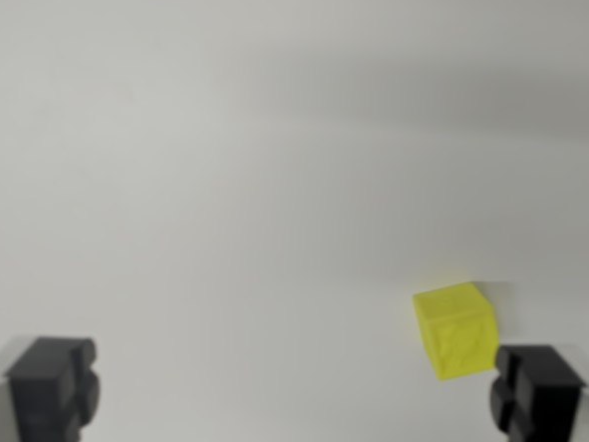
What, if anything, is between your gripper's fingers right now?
Nothing, the gripper is empty.
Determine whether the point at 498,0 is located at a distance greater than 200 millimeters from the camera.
yes
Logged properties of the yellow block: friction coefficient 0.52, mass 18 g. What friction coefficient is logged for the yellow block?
0.52
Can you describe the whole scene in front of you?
A plain, pale surface fills the view, with a small yellow block resting on it toward the lower right. Two dark gripper fingertips show at the bottom corners, and a soft band of shadow crosses the upper right. The rest of the surface is bare.
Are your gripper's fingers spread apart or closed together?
The fingers are spread wide apart.
